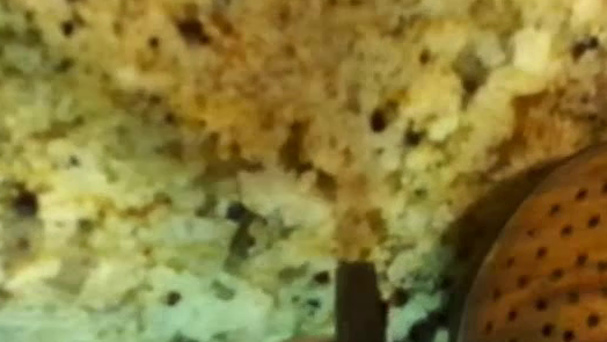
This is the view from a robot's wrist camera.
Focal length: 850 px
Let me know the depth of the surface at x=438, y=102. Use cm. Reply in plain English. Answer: Relative to the camera, the surface at x=438, y=102 sits at a depth of 17.5 cm.
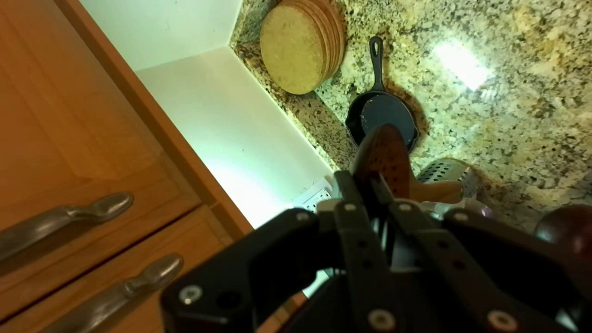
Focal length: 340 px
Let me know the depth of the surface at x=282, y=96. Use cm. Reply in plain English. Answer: Relative to the camera, the surface at x=282, y=96 sits at a depth of 75.5 cm.
